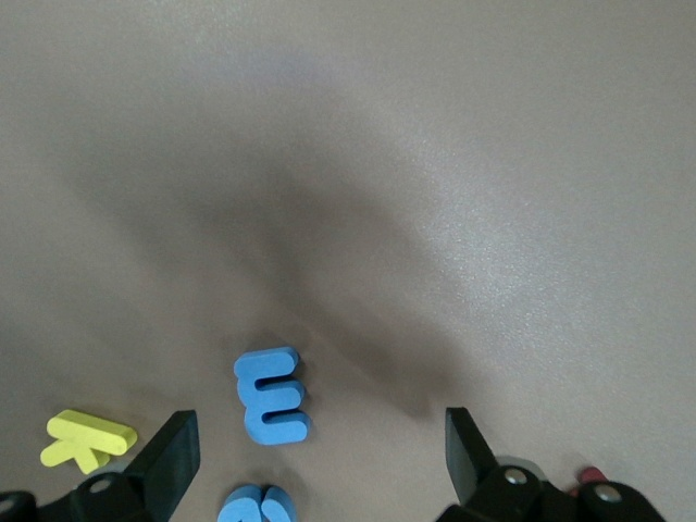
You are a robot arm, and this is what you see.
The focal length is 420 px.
(1) If you stretched a string from the spot at pixel (176, 77) straight to the spot at pixel (22, 295), how long would it be?
Solution: 10.9 centimeters.
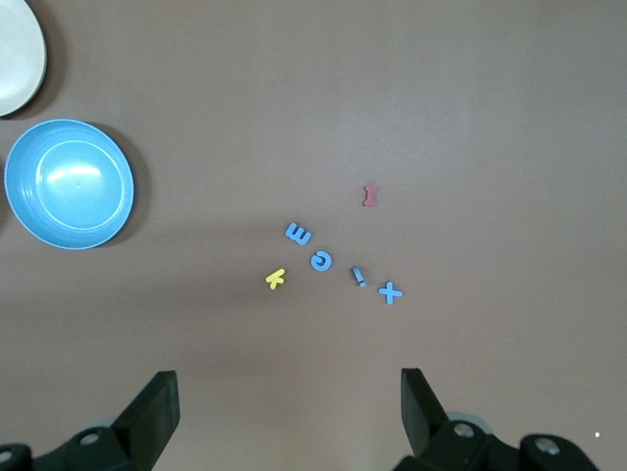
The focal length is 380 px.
(2) If you stretched a string from the spot at pixel (472, 173) straight to the spot at pixel (552, 419), how long would it be?
Solution: 45.2 centimeters.
